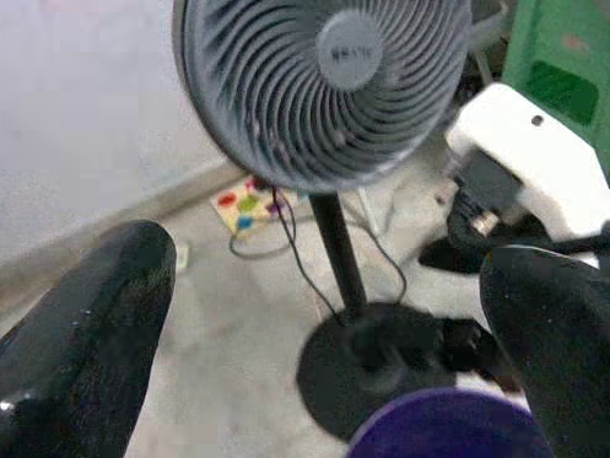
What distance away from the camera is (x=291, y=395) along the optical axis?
3.068 ft

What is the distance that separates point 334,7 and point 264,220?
35.77 inches

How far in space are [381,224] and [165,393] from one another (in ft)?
1.981

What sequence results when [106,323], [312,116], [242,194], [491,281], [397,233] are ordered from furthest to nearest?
[242,194] > [397,233] > [312,116] > [491,281] > [106,323]

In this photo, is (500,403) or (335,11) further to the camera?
(500,403)

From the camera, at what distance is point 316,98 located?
0.427m

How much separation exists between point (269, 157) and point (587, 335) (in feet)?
1.233

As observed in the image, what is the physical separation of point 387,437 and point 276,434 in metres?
0.354

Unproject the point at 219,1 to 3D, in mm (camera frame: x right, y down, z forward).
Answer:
(-62, -163, 355)

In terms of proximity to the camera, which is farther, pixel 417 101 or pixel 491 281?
pixel 417 101

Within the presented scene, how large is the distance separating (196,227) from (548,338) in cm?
127.9

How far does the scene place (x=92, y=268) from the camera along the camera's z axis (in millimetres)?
76

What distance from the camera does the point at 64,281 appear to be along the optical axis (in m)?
0.073

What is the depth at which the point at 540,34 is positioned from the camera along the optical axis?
37.12 inches

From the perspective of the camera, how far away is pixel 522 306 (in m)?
0.089

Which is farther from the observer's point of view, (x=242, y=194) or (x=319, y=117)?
(x=242, y=194)

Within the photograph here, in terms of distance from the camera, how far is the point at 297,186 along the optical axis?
0.452m

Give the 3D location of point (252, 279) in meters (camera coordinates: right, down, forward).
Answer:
(-0.122, 0.116, 1.156)

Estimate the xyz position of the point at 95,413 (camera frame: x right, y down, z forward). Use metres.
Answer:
(-0.028, 0.024, 0.066)

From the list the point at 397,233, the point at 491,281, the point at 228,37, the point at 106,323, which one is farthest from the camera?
the point at 397,233

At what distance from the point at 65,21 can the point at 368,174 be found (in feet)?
2.906

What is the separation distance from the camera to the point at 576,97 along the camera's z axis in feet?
3.042

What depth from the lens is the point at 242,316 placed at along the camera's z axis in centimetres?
108.7
